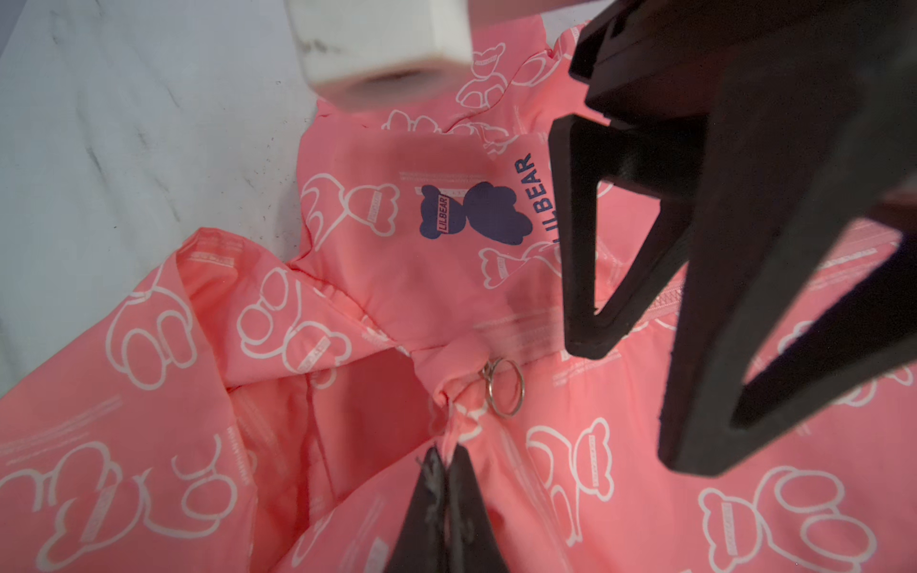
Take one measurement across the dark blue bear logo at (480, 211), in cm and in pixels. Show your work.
True size ≈ 6.6 cm
Edges: (421, 207), (525, 215)
Apparent size = √((525 − 421)² + (215 − 207)²) = 104 px
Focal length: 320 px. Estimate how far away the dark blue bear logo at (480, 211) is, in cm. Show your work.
Distance = focal length × true size ÷ apparent size = 320 × 6.6 ÷ 104 = 20.3 cm
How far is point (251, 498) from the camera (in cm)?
13.5
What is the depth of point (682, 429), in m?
0.072
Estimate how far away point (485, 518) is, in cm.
6.7
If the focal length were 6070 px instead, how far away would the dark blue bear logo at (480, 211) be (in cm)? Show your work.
Distance = focal length × true size ÷ apparent size = 6070 × 6.6 ÷ 104 = 385.2 cm
